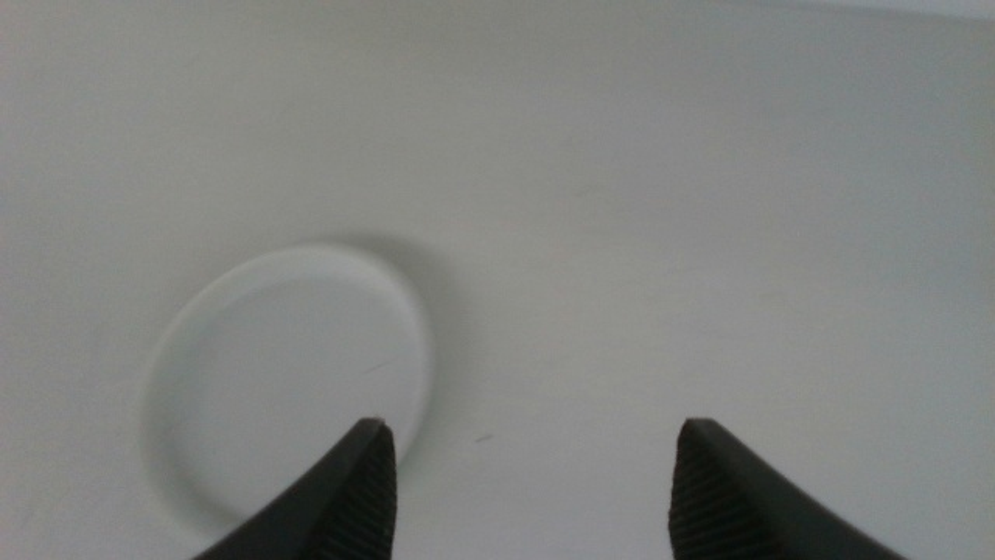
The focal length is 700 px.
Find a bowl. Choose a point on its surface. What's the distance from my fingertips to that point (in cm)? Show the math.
Where the fingertips would meet: at (536, 466), depth ≈ 11.9 cm
Bowl: at (288, 381), depth ≈ 46.1 cm
Ahead = object depth − fingertip depth = 46.1 − 11.9 = 34.2 cm
Right of the fingertips ≈ -14.4 cm
Down from the fingertips ≈ 3.6 cm
Total distance = √(ahead² + right² + down²) = √(34.2² + (-14.4)² + 3.6²) = 37.3 cm
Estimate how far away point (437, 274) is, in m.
0.48
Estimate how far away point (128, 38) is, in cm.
62.4
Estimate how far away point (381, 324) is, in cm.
46.3
